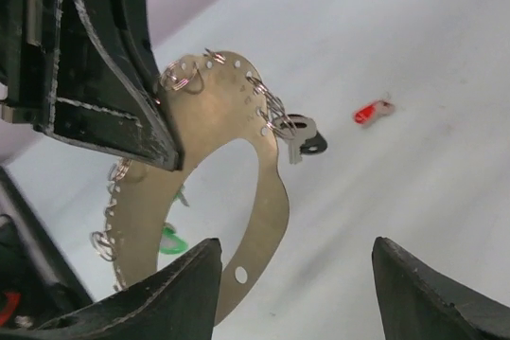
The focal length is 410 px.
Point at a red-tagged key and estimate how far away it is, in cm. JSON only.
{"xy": [379, 107], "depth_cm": 52.6}
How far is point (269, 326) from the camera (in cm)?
40.8
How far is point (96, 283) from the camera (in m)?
0.49
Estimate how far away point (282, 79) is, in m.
0.61
